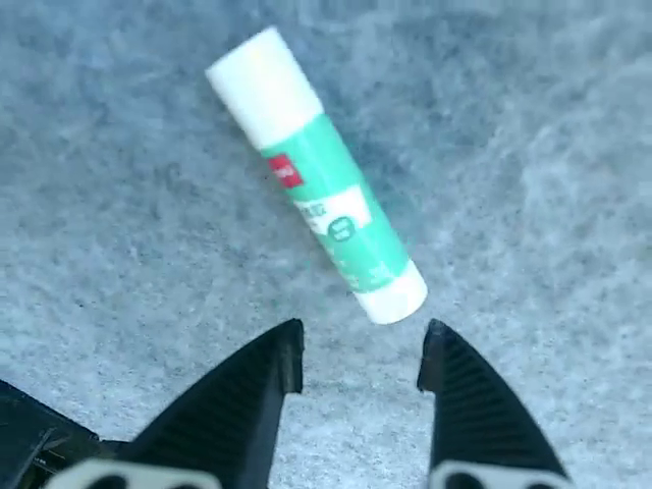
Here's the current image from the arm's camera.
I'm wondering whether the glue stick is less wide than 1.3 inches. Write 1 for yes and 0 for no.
1

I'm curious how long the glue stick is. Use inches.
I'd put the glue stick at 3.3 inches.

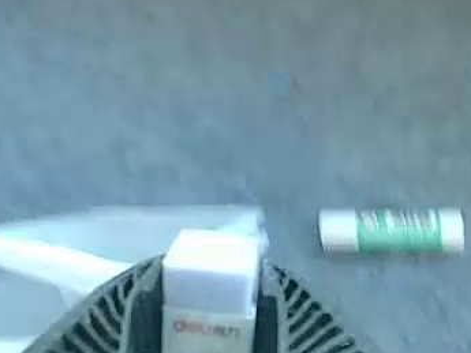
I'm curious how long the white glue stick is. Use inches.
I'd put the white glue stick at 3.2 inches.

